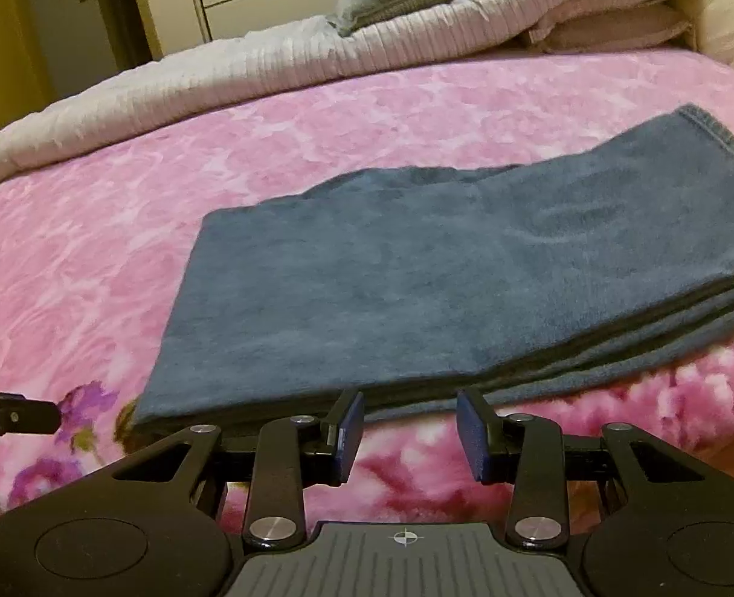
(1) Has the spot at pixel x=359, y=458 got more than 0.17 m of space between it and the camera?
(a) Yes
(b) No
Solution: (a)
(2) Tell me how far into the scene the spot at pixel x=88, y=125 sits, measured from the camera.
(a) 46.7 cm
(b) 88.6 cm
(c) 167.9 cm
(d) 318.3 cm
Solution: (b)
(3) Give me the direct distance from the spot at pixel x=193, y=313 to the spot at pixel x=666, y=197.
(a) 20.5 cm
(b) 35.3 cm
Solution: (b)
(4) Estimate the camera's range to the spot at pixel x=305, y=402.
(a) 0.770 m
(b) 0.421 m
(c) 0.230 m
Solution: (c)
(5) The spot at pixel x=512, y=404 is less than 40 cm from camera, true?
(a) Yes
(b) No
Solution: (a)
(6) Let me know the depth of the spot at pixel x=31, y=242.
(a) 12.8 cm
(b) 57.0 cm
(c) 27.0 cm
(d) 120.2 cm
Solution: (b)
